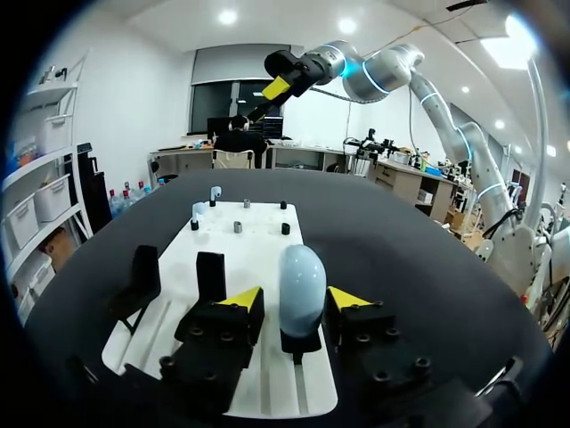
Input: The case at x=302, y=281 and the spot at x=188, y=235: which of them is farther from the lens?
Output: the spot at x=188, y=235
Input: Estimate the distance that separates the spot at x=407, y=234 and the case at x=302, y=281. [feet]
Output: about 0.9 ft
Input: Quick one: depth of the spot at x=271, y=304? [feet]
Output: about 0.4 ft
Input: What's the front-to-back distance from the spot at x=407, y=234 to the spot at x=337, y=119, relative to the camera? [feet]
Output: about 6.9 ft
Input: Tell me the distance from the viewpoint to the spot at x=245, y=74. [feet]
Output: about 7.1 ft
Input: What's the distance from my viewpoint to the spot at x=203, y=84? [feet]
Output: about 7.1 ft
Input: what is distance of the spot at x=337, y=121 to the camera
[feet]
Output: about 7.9 ft
